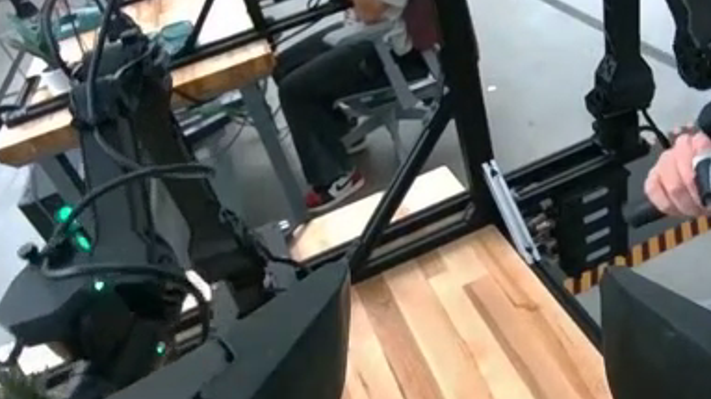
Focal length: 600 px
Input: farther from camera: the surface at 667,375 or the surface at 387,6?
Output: It's the surface at 387,6.
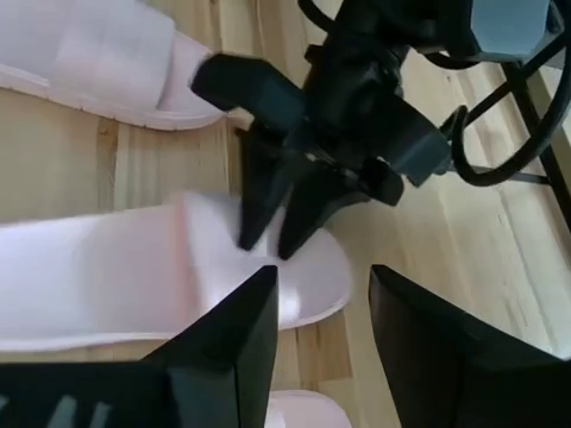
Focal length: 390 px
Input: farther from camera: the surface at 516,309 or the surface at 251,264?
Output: It's the surface at 516,309.
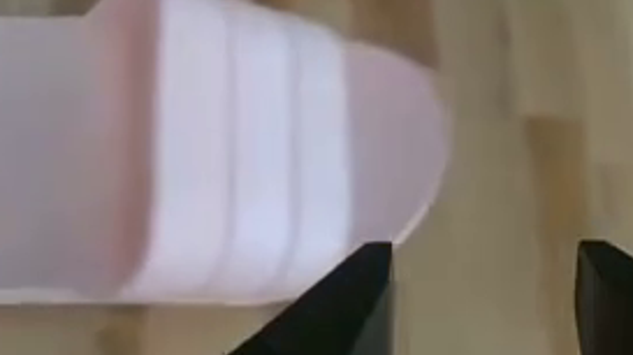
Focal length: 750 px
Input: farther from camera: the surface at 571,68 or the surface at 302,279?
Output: It's the surface at 571,68.
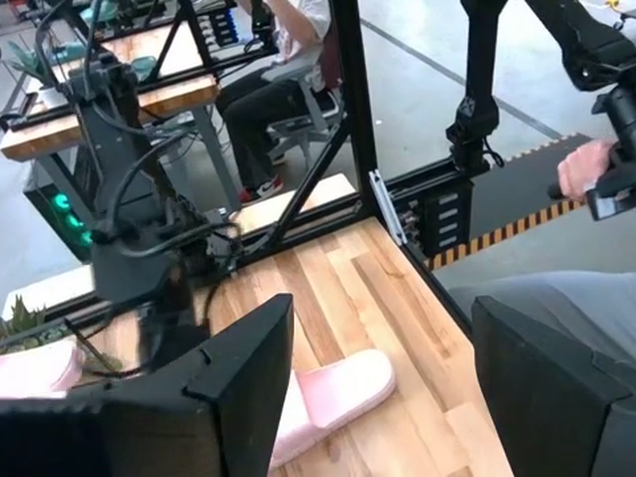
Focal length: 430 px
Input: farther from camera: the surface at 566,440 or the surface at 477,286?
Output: It's the surface at 477,286.
